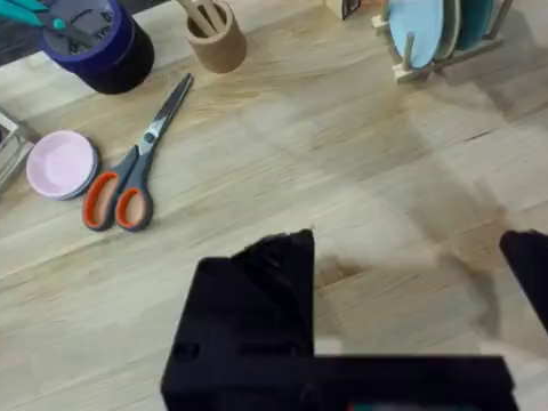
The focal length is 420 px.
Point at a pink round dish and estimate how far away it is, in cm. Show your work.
Pixel: (63, 163)
Edges: (41, 193), (84, 135)
Apparent size = √((84 − 41)² + (193 − 135)²) = 72 px
Real size ≈ 8.0 cm
Depth = focal length × real size ÷ apparent size = 420 × 8.0 ÷ 72 = 46.7 cm
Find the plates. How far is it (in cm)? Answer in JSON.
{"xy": [422, 27], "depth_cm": 40.7}
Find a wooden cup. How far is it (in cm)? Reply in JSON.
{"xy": [215, 33], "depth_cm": 46.8}
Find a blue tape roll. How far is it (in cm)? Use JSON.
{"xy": [94, 33], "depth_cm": 44.5}
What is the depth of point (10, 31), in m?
1.441
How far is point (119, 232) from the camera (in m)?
0.465
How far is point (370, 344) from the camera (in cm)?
41.2
